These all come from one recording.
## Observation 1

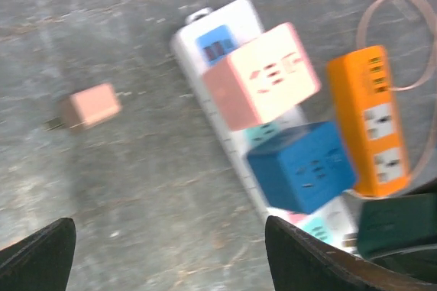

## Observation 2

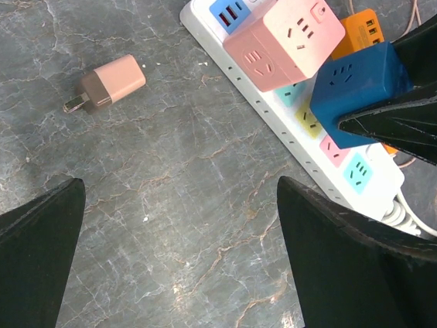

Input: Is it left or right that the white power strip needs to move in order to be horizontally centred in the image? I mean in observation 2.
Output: left
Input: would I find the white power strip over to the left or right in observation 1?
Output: right
